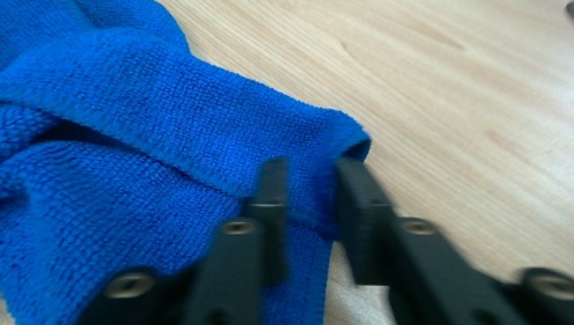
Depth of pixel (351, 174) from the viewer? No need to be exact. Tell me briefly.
Pixel (351, 174) sits about 8 cm away.

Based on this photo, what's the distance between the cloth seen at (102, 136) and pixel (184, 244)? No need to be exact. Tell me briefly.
Roughly 4 cm.

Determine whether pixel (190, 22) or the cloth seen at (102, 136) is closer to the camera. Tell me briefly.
That would be the cloth seen at (102, 136).

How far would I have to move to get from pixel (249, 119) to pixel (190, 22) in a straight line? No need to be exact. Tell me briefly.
About 11 cm.

